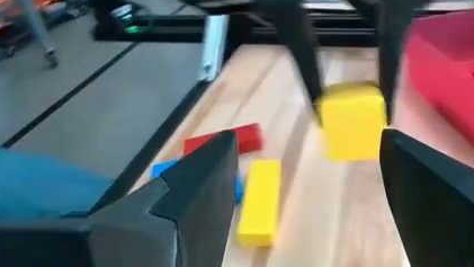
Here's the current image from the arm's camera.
How far must I translate sideways so my jaws align with the yellow block at column 260, row 204?
Left: 1.9 centimeters
Robot self-check: advance 30 centimeters in gripper direction; still short of the yellow block at column 260, row 204? Write 1 for yes and 0 for no.
0
how far is the yellow block at column 260, row 204 off the gripper line vertically in the hand cam
Down: 12.7 centimeters
